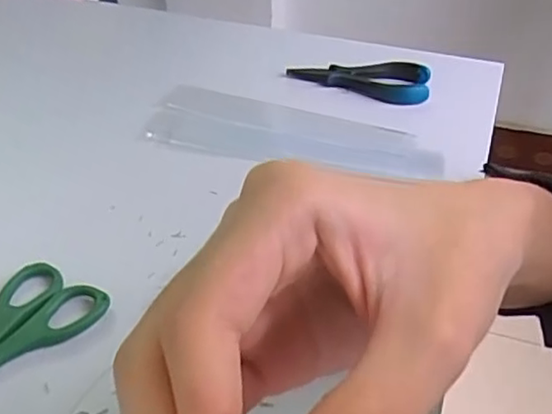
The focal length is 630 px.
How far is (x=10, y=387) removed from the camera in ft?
1.029

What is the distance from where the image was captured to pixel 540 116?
5.637 feet

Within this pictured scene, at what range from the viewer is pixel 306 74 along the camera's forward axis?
545 mm

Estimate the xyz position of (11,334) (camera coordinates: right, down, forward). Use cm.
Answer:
(-13.4, 6.4, 33.1)

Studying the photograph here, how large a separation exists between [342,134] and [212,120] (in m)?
0.104

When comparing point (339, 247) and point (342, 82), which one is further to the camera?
point (342, 82)

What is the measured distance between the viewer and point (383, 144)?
462mm

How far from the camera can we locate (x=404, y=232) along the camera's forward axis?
16.2cm

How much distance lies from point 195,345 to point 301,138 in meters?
0.343

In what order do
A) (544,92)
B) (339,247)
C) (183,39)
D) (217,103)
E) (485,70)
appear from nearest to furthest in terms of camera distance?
1. (339,247)
2. (217,103)
3. (485,70)
4. (183,39)
5. (544,92)

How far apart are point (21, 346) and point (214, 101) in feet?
0.838

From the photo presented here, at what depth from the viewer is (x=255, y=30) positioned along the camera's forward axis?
0.635m

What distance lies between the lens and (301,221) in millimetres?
150

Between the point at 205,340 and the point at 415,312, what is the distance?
0.162 feet

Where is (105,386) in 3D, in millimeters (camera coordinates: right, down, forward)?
(-82, 85, 315)

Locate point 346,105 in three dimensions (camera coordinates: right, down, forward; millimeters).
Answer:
(59, -84, 516)

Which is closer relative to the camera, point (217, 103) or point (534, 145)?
point (217, 103)

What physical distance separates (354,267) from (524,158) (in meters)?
1.747

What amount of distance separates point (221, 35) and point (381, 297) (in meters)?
0.548

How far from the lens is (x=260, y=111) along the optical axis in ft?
1.646

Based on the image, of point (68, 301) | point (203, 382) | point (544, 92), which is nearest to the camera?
point (203, 382)

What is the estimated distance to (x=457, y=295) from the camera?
0.510 feet

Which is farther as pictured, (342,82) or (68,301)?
(342,82)
